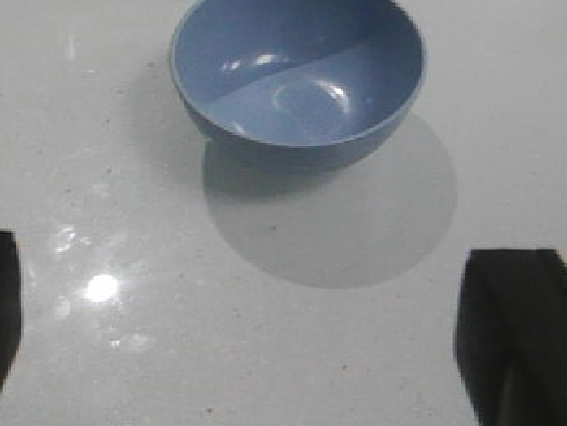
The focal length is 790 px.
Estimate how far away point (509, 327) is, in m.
0.09
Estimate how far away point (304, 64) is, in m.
0.48
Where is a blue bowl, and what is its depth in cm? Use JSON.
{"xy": [299, 64], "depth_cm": 47.9}
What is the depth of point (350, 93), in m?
0.46
